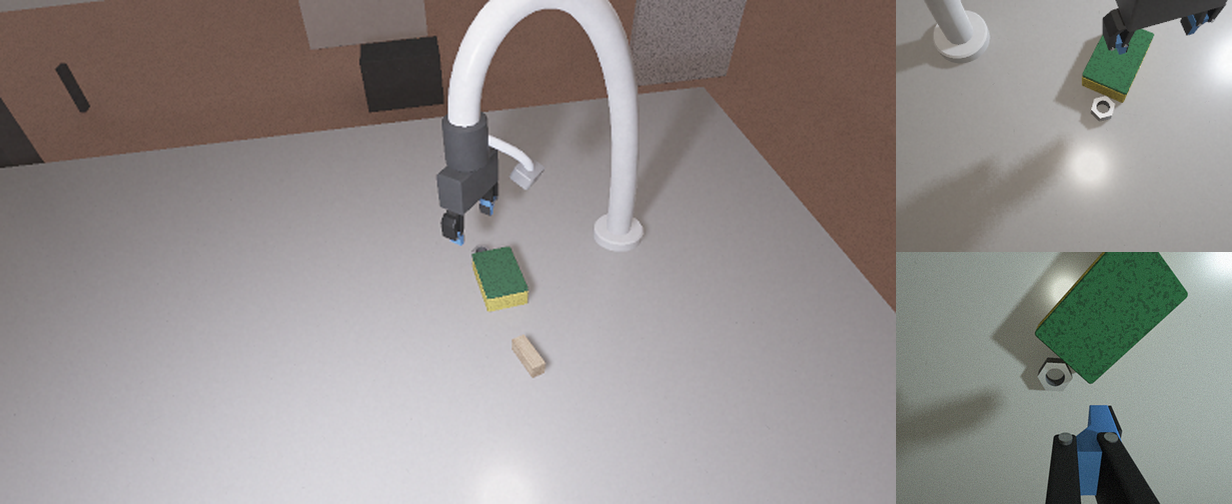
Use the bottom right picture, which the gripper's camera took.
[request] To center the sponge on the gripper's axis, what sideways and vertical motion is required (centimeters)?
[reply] The offset is 1.7cm left and 4.1cm up.
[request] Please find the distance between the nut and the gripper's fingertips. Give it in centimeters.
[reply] It's 14.8cm.
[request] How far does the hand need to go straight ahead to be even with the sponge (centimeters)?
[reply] 9.8cm from the fingertips.
